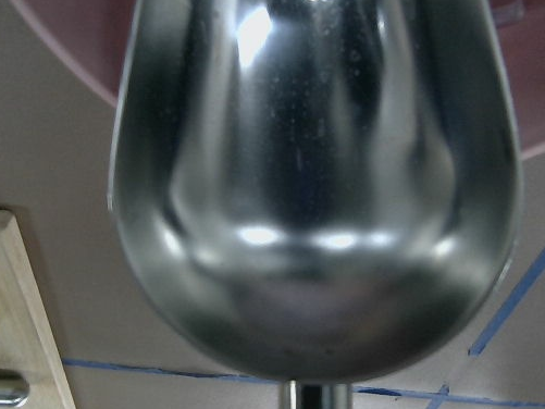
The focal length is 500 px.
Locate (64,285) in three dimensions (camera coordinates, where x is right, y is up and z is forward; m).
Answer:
(-0.149, -0.058, 0.359)

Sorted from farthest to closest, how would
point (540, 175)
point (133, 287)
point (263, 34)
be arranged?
point (133, 287), point (540, 175), point (263, 34)

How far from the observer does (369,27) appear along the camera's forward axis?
3.67 inches

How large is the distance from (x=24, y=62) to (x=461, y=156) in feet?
0.724

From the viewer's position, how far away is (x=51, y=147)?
0.276 metres

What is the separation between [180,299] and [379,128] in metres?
0.052

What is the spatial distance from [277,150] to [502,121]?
4.7 centimetres

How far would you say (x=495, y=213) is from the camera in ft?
0.330

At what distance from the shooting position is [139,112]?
3.97 inches

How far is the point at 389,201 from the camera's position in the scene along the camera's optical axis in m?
0.094

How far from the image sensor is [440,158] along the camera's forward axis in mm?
96

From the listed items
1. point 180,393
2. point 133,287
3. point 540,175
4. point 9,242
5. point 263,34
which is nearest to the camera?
point 263,34

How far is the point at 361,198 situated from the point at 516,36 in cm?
11.3

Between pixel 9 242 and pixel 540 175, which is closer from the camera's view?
pixel 540 175

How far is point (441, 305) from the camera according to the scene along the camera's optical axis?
100 millimetres

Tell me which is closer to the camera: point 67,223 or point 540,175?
point 540,175

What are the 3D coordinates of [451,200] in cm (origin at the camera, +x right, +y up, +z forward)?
(3.4, 0.1, 9.7)

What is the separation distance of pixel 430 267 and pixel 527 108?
91 mm

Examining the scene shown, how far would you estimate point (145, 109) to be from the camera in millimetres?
100

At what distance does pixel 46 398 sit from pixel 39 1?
40.7 centimetres

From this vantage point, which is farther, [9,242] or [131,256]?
[9,242]

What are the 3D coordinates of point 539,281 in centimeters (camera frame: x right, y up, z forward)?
(18.1, -5.2, 34.2)

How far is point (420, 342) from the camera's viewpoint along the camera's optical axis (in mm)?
101
